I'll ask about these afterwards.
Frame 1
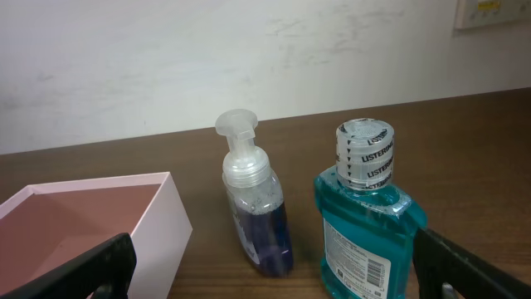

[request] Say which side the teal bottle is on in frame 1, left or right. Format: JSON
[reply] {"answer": "right"}
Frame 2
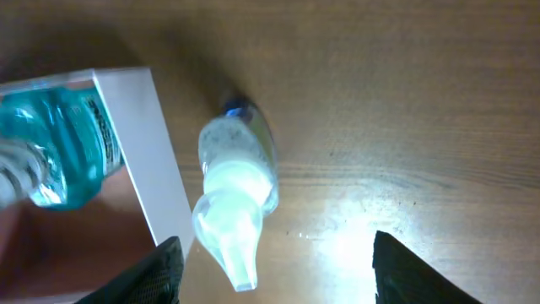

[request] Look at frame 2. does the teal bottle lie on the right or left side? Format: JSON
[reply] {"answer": "left"}
